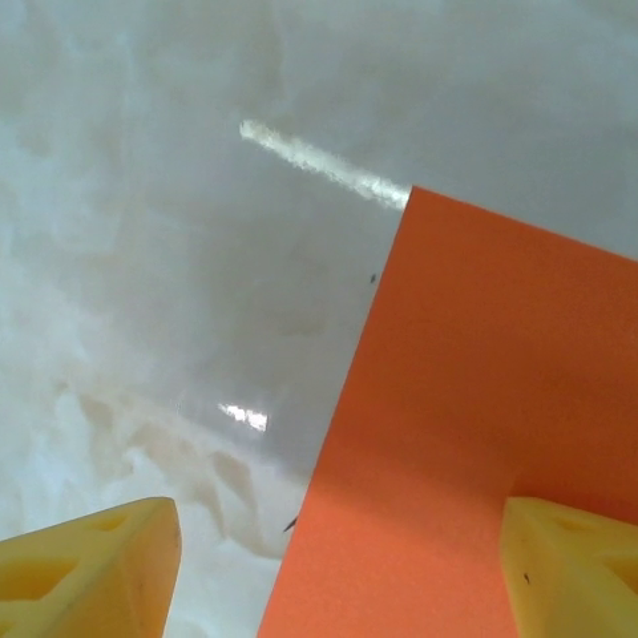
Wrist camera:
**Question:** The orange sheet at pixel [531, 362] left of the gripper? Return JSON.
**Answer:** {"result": false}

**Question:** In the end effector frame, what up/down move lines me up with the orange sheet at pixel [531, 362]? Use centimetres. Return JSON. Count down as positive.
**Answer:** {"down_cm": -2.9}

